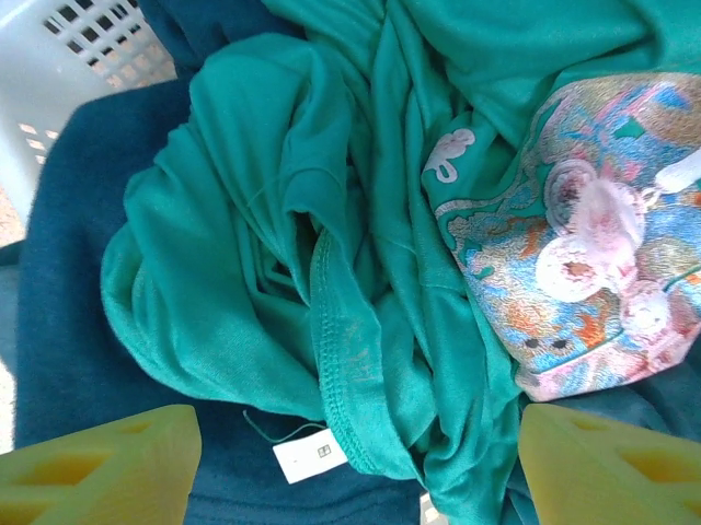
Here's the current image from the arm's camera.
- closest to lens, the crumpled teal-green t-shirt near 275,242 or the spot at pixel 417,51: The crumpled teal-green t-shirt near 275,242
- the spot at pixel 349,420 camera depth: 14.1 cm
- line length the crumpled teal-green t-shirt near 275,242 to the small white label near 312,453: 7.5 cm
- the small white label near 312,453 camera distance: 14.8 cm
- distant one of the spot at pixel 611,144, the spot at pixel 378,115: The spot at pixel 378,115
